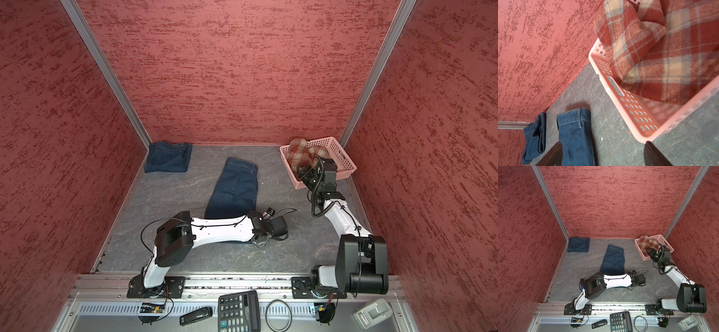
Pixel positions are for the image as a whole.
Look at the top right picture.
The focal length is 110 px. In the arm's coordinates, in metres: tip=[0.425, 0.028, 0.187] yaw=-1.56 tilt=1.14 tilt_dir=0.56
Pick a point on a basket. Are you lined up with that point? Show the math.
Basket: at (637, 118)
Going straight down, the gripper lands at: (673, 141)
Offset right in the picture ~ -0.027 m
Offset up in the picture ~ 0.034 m
Picture right, in the arm's axes = (cos(yaw), sin(yaw)) = (cos(-1.56), sin(-1.56)) = (0.011, -1.000)
Picture up, in the arm's axes = (-sin(yaw), cos(yaw)) = (1.000, 0.011)
Move = offset right * picture right + offset up * picture up = -0.027 * (0.011, -1.000) + 0.034 * (1.000, 0.011) = (0.034, 0.027) m
Target = tip + move = (0.425, 0.028) + (0.034, 0.027) = (0.459, 0.055) m
Distance to move = sqrt(0.034**2 + 0.027**2) = 0.043 m
Lined up (within 0.02 m)? 0.043 >= 0.02, so no
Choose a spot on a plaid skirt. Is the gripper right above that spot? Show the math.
Plaid skirt: at (677, 55)
Going straight down, the gripper lands at: (673, 141)
Offset right in the picture ~ 0.049 m
Offset up in the picture ~ 0.124 m
Picture right, in the arm's axes = (cos(yaw), sin(yaw)) = (cos(-1.56), sin(-1.56)) = (0.011, -1.000)
Picture up, in the arm's axes = (-sin(yaw), cos(yaw)) = (1.000, 0.011)
Move = offset right * picture right + offset up * picture up = 0.049 * (0.011, -1.000) + 0.124 * (1.000, 0.011) = (0.125, -0.048) m
Target = tip + move = (0.425, 0.028) + (0.125, -0.048) = (0.550, -0.020) m
Distance to move = sqrt(0.125**2 + (-0.048)**2) = 0.134 m
Lined up (within 0.02 m)? 0.134 >= 0.02, so no
